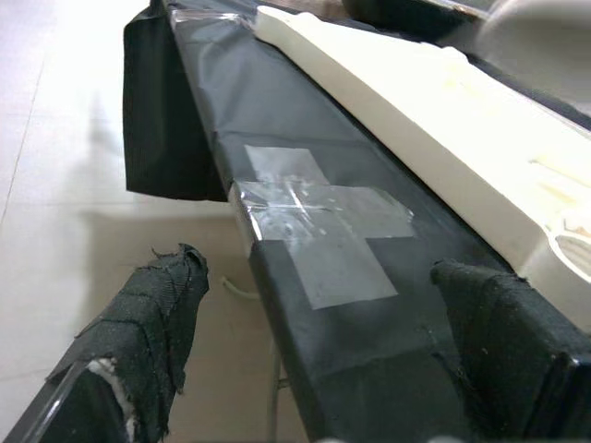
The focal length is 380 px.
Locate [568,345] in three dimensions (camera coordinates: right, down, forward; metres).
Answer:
(0.045, 0.020, 0.061)

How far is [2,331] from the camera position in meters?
0.75

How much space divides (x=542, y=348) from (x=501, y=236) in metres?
0.22

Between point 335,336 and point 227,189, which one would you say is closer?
point 335,336

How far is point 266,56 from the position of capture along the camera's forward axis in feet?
1.51

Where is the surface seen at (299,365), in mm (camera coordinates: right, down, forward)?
(1, 59, 152)

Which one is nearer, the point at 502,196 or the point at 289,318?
the point at 289,318

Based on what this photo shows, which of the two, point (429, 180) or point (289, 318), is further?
point (429, 180)

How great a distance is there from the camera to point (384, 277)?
0.20 meters

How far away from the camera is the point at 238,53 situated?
43.5cm

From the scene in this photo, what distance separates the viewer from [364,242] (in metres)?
0.22

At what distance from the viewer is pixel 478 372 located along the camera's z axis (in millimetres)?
81

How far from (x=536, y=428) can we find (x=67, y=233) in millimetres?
1092

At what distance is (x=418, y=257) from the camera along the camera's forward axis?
224mm

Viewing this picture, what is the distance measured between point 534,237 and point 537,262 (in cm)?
1.6

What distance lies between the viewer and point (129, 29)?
69.6cm

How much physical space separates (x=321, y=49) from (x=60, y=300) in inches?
30.70

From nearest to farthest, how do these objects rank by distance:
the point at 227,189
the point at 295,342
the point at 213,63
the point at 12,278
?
the point at 295,342 < the point at 227,189 < the point at 213,63 < the point at 12,278

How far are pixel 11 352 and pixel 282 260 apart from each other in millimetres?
807

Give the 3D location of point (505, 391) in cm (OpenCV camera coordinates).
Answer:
(4.1, 3.3, 7.2)

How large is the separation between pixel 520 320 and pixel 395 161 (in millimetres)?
269

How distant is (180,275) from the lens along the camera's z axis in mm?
87

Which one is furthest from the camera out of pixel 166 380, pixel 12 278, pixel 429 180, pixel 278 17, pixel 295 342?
pixel 12 278
